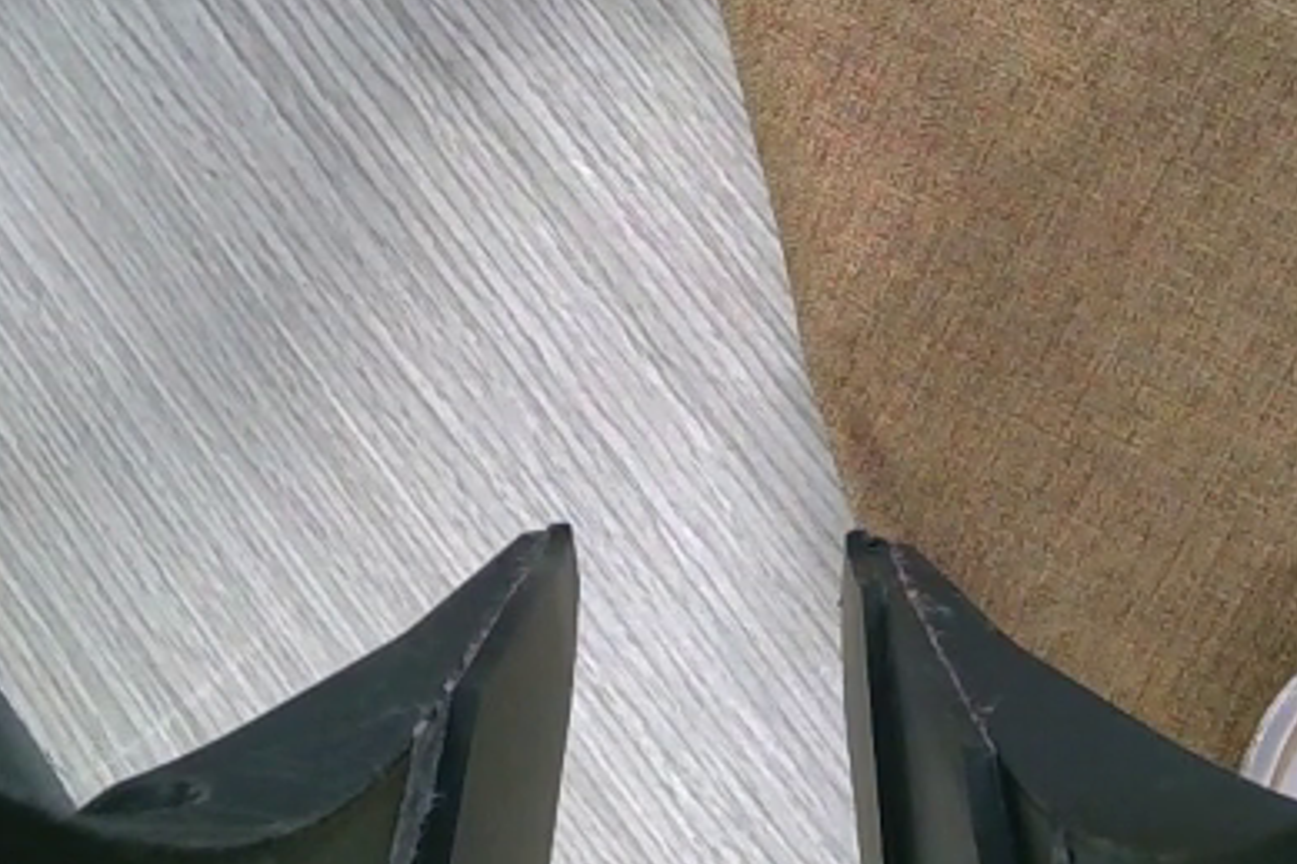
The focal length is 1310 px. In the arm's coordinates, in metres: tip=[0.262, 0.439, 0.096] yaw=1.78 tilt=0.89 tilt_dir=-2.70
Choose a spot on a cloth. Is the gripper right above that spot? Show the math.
Cloth: pixel (1288, 251)
Going straight down, the gripper lands at: (841, 519)
Error right in the picture ≈ 0.071 m
Error up in the picture ≈ 0.044 m
Picture right, in the arm's axes = (cos(yaw), sin(yaw)) = (cos(1.78), sin(1.78)) = (-0.208, 0.978)
Picture up, in the arm's axes = (-sin(yaw), cos(yaw)) = (-0.978, -0.208)
Move = error right × picture right + error up × picture up = 0.071 × (-0.208, 0.978) + 0.044 × (-0.978, -0.208) = (-0.058, 0.060) m
New position = tip + move = (0.262, 0.439) + (-0.058, 0.060) = (0.204, 0.499) m
Distance to move = √((-0.058)² + 0.060²) = 0.083 m
Lined up (within 0.02 m)? 0.083 ≥ 0.02, so no
